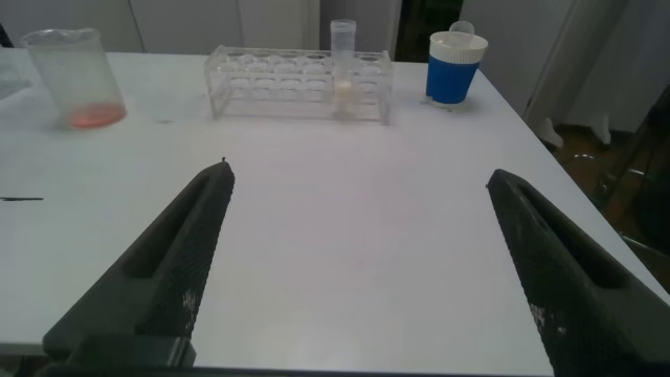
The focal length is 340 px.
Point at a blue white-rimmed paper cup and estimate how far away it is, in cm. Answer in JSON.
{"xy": [456, 46], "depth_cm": 46.1}
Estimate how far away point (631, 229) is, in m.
1.259
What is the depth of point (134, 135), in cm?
42.1
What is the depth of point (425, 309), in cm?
25.1
